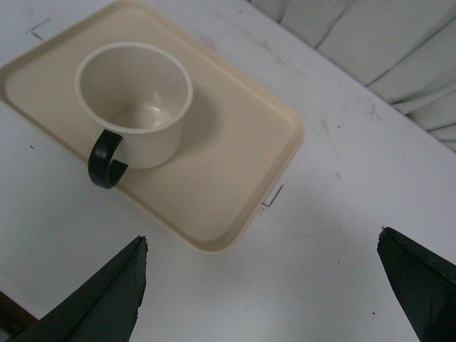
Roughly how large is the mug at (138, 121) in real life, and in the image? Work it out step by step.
Actual span ≈ 11.7 cm
Edge pixels: (126, 42), (146, 167)
Span in the image = √((146 - 126)² + (167 - 42)²) = 127 px
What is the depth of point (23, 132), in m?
0.29
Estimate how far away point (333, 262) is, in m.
0.32
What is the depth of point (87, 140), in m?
0.30
